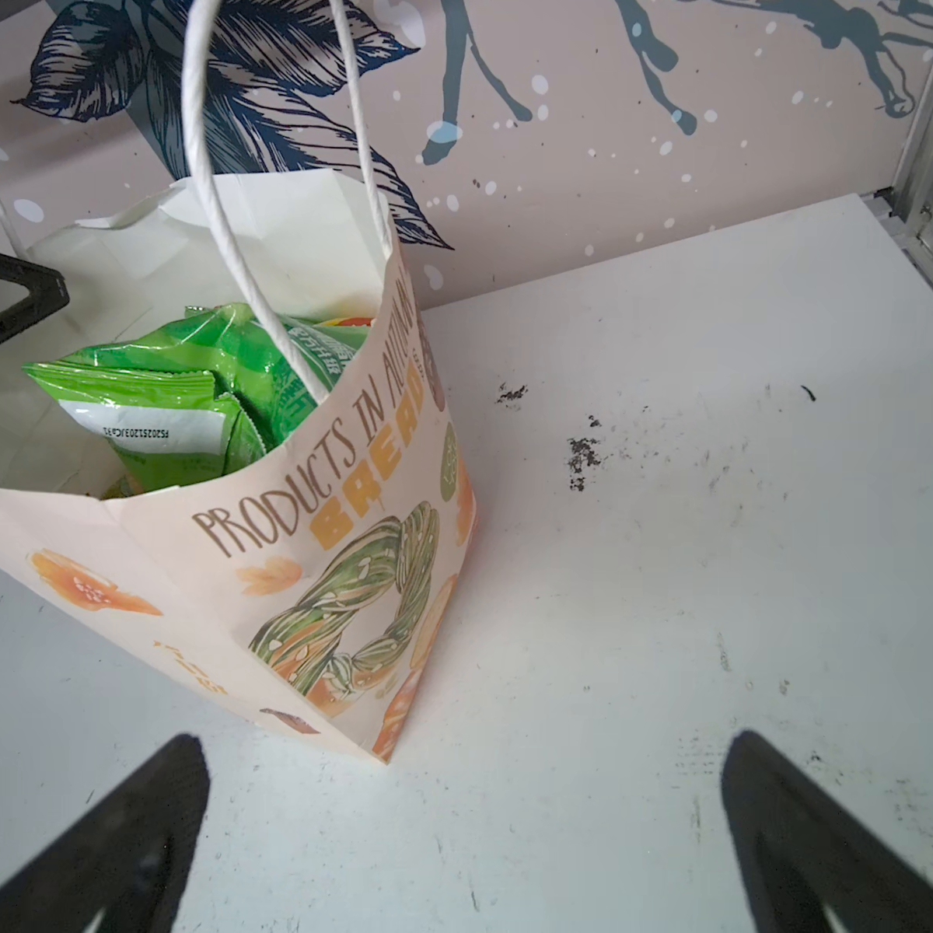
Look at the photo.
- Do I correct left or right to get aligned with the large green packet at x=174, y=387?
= left
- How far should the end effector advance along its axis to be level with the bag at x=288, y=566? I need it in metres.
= 0.091
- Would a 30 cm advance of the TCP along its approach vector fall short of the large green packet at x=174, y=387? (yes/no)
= No
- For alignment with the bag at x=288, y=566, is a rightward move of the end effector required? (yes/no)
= No
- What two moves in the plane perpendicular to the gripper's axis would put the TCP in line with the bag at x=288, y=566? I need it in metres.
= left 0.062, down 0.030
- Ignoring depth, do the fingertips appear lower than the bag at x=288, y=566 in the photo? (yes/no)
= Yes
